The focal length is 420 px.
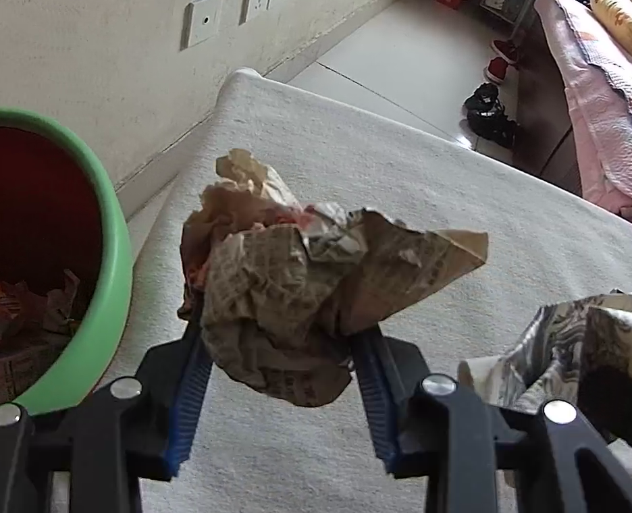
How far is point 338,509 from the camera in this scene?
193 mm

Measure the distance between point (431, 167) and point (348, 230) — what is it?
11.79 inches

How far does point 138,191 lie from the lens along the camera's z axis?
2.358ft

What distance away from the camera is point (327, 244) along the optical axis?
3.61 inches

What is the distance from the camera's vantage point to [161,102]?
0.64 meters

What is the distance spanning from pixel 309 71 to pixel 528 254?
1.04m

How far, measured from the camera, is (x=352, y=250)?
0.09 metres

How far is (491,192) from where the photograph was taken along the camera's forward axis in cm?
37.6

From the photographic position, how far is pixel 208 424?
0.20 meters

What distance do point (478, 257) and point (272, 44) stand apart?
37.93 inches

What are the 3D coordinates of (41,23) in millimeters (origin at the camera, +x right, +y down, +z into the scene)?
(-294, -243, 321)

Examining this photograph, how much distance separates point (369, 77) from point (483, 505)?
4.527 feet

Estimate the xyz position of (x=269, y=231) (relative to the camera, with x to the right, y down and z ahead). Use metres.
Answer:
(-0.010, -0.006, 0.091)

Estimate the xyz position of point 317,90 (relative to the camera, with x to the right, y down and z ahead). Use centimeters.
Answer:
(0.9, -48.4, 114.6)

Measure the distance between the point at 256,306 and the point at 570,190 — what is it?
31.01 inches

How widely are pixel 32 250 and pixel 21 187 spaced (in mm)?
82

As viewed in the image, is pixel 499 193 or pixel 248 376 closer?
pixel 248 376

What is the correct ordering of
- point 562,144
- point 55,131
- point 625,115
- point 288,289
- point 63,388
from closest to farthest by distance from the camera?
point 288,289 → point 63,388 → point 55,131 → point 625,115 → point 562,144

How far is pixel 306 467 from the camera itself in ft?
0.66

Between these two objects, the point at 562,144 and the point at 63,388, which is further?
the point at 562,144

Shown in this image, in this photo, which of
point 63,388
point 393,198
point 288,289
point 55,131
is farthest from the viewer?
point 393,198

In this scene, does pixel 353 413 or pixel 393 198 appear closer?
pixel 353 413

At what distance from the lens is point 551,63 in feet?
3.72
